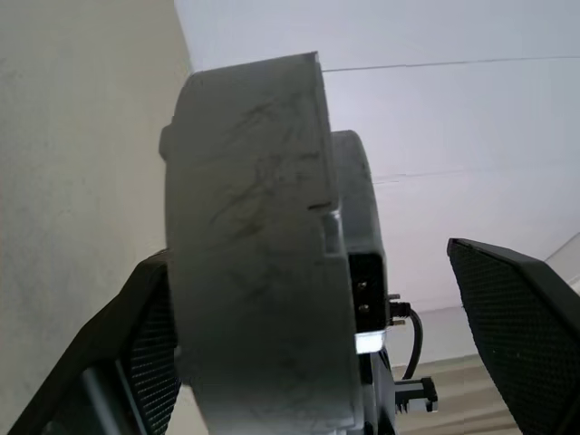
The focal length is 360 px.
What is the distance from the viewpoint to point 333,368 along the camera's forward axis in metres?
0.061

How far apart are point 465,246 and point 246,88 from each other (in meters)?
0.070

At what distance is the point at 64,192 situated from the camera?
22.2 cm

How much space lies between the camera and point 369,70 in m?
0.759

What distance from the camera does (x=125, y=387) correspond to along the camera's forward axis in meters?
0.062

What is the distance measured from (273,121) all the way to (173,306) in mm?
38

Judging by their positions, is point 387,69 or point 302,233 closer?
point 302,233

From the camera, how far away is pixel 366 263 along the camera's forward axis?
0.218 feet

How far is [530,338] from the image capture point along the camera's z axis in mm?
67

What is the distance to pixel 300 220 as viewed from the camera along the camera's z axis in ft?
0.200

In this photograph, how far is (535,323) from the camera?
0.065m

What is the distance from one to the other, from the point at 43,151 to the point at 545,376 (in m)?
0.251

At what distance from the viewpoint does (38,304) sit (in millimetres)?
176

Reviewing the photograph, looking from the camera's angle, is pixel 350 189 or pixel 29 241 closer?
pixel 350 189

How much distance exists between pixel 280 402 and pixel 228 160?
4.4cm

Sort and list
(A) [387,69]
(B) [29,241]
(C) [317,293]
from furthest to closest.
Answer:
1. (A) [387,69]
2. (B) [29,241]
3. (C) [317,293]

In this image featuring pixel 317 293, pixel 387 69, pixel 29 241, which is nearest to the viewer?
pixel 317 293

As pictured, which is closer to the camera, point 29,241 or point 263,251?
point 263,251

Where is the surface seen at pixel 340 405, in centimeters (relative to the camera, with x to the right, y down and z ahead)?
(0.8, 3.2, 6.2)

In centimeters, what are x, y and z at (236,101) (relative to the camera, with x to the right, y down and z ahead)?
(-1.1, -2.4, 7.1)

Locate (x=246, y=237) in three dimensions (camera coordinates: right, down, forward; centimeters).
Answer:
(-0.8, 0.3, 6.2)
